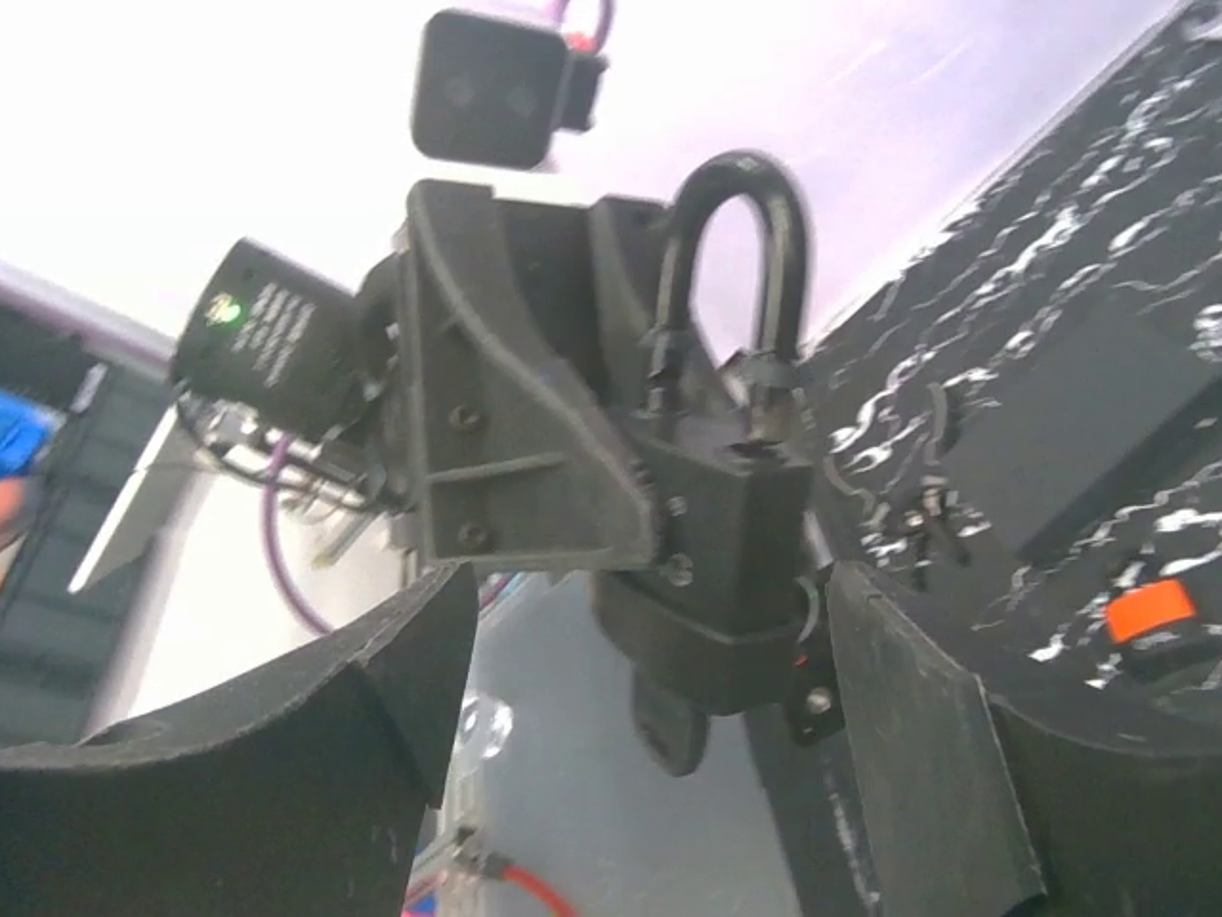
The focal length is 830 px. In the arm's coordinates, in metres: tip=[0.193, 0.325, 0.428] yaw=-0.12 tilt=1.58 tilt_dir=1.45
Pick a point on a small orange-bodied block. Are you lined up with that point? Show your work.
Small orange-bodied block: pixel (1148, 606)
Going straight down, the gripper lands at: (693, 593)
Gap right in the image ≈ -0.003 m
Gap up in the image ≈ 0.152 m
Image right, in the arm's axes = (cos(yaw), sin(yaw)) = (cos(-0.12), sin(-0.12)) = (0.993, -0.120)
Image up, in the arm's axes = (-sin(yaw), cos(yaw)) = (0.120, 0.993)
Move = gap right × image right + gap up × image up = -0.003 × (0.993, -0.120) + 0.152 × (0.120, 0.993) = (0.015, 0.151) m
Target = tip + move = (0.193, 0.325) + (0.015, 0.151) = (0.208, 0.476) m
Distance to move = √(0.015² + 0.151²) = 0.152 m
Lined up (within 0.02 m)? 0.152 ≥ 0.02, so no
